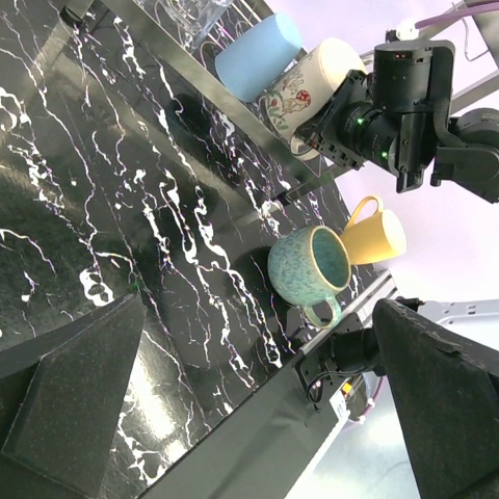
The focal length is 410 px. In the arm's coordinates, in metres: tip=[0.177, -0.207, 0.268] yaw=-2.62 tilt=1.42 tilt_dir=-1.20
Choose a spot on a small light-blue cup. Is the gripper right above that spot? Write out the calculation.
Small light-blue cup: pixel (254, 61)
Spot straight below the gripper: (19, 388)
Offset right in the image ≈ 0.124 m
Offset up in the image ≈ 0.391 m
Image right, in the arm's axes = (cos(yaw), sin(yaw)) = (cos(-2.62), sin(-2.62)) = (-0.867, -0.498)
Image up, in the arm's axes = (-sin(yaw), cos(yaw)) = (0.498, -0.867)
Move = offset right × image right + offset up × image up = 0.124 × (-0.867, -0.498) + 0.391 × (0.498, -0.867) = (0.087, -0.401) m
New position = tip + move = (0.177, -0.207) + (0.087, -0.401) = (0.264, -0.608) m
Length of the move = √(0.087² + (-0.401)²) = 0.410 m
Lined up (within 0.02 m)? 0.410 ≥ 0.02, so no
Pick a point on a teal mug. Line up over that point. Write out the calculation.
Teal mug: pixel (309, 262)
Spot straight below the gripper: (19, 388)
Offset right in the image ≈ 0.269 m
Offset up in the image ≈ 0.181 m
Image right, in the arm's axes = (cos(yaw), sin(yaw)) = (cos(-2.62), sin(-2.62)) = (-0.867, -0.498)
Image up, in the arm's axes = (-sin(yaw), cos(yaw)) = (0.498, -0.867)
Move = offset right × image right + offset up × image up = 0.269 × (-0.867, -0.498) + 0.181 × (0.498, -0.867) = (-0.143, -0.291) m
New position = tip + move = (0.177, -0.207) + (-0.143, -0.291) = (0.034, -0.498) m
Length of the move = √((-0.143)² + (-0.291)²) = 0.324 m
Lined up before the move (within 0.02 m)? 0.324 ≥ 0.02, so no
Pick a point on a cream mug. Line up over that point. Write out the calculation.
Cream mug: pixel (307, 87)
Spot straight below the gripper: (19, 388)
Offset right in the image ≈ 0.193 m
Offset up in the image ≈ 0.379 m
Image right, in the arm's axes = (cos(yaw), sin(yaw)) = (cos(-2.62), sin(-2.62)) = (-0.867, -0.498)
Image up, in the arm's axes = (-sin(yaw), cos(yaw)) = (0.498, -0.867)
Move = offset right × image right + offset up × image up = 0.193 × (-0.867, -0.498) + 0.379 × (0.498, -0.867) = (0.021, -0.425) m
New position = tip + move = (0.177, -0.207) + (0.021, -0.425) = (0.198, -0.632) m
Length of the move = √(0.021² + (-0.425)²) = 0.426 m
Lined up before the move (within 0.02 m)? 0.426 ≥ 0.02, so no
